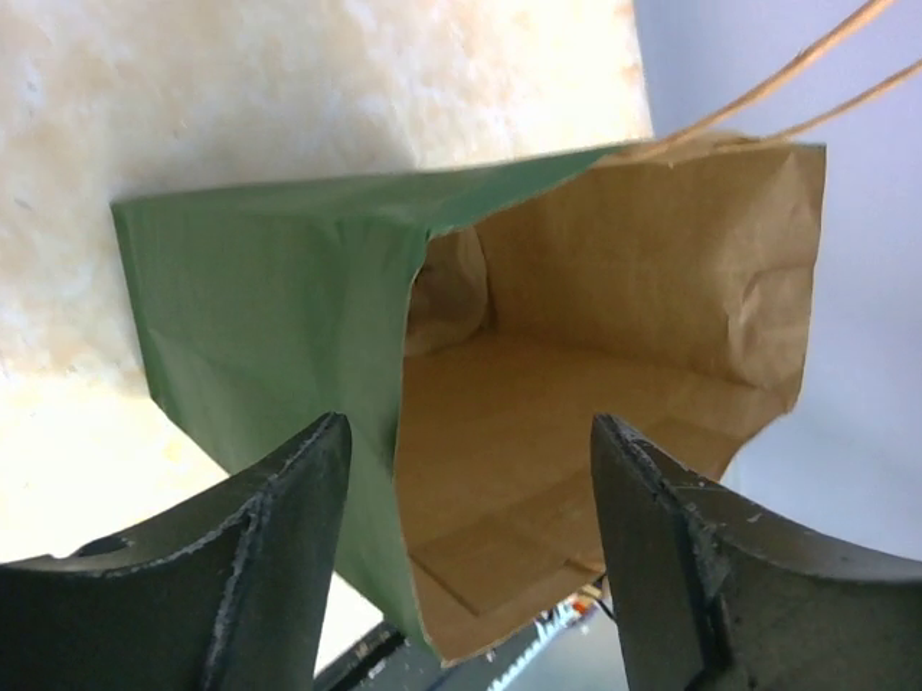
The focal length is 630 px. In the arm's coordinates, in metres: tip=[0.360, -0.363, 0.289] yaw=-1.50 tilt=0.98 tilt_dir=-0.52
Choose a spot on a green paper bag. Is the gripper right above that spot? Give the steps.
Green paper bag: pixel (650, 251)
Spot straight below the gripper: (164, 339)
Offset right in the image ≈ 0.183 m
Offset up in the image ≈ 0.050 m
Image right, in the arm's axes = (cos(yaw), sin(yaw)) = (cos(-1.50), sin(-1.50)) = (0.071, -0.997)
Image up, in the arm's axes = (-sin(yaw), cos(yaw)) = (0.997, 0.071)
Move = offset right × image right + offset up × image up = 0.183 × (0.071, -0.997) + 0.050 × (0.997, 0.071) = (0.063, -0.179) m
Target = tip + move = (0.360, -0.363) + (0.063, -0.179) = (0.423, -0.542) m
Length of the move = √(0.063² + (-0.179)²) = 0.190 m
Lined up (within 0.02 m)? 0.190 ≥ 0.02, so no
